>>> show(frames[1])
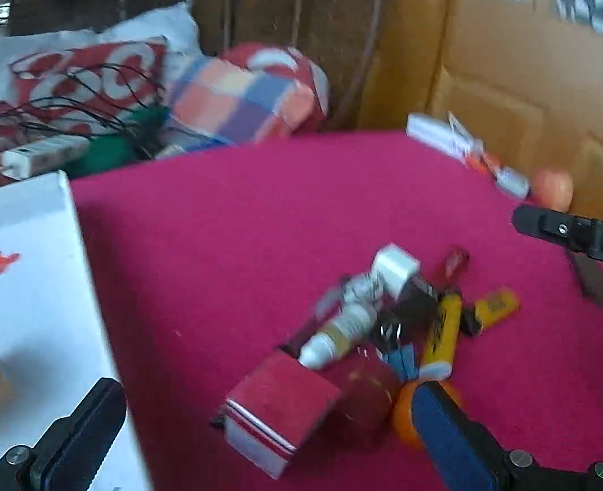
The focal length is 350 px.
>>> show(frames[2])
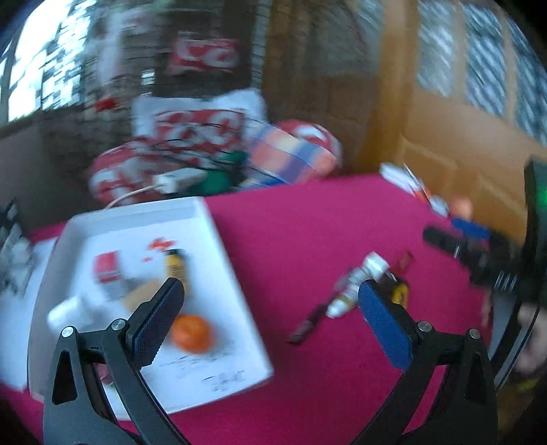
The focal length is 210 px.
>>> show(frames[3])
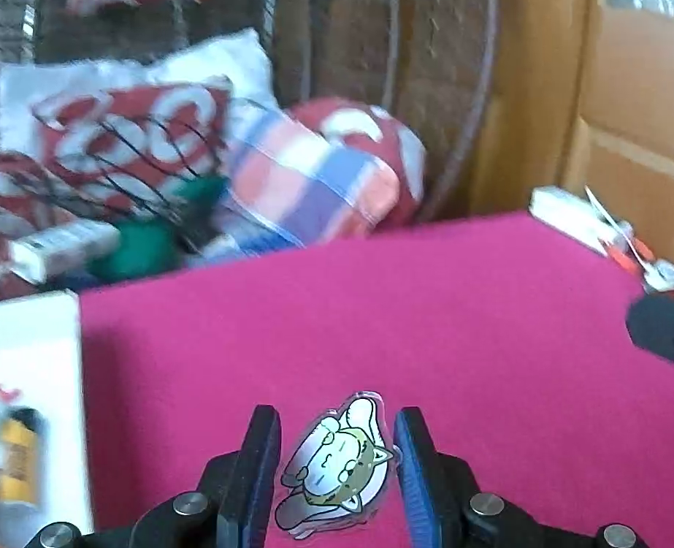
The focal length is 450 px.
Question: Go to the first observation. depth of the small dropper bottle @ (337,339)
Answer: 19.1 cm.

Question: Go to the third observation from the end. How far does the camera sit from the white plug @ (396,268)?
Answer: 24.4 cm.

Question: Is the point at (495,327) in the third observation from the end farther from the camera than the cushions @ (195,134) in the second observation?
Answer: Nope.

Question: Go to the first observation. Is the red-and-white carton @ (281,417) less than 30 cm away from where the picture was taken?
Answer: Yep.

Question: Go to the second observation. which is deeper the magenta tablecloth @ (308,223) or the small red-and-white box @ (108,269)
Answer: The magenta tablecloth.

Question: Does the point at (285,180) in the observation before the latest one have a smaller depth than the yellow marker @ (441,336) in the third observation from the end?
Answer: Nope.

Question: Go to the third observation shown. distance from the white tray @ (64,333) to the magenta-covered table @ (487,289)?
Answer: 39.9 cm.

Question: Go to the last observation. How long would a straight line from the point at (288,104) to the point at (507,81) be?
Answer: 44.5 cm.

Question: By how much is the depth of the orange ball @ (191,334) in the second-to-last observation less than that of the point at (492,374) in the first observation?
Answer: 4.7 cm.

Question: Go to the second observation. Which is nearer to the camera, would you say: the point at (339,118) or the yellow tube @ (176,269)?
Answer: The yellow tube @ (176,269).

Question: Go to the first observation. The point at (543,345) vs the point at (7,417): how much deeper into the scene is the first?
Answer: 12.1 cm.

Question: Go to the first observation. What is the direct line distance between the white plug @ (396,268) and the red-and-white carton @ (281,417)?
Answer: 15.6 cm.

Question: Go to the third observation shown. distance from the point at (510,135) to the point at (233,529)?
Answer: 76.0 cm.

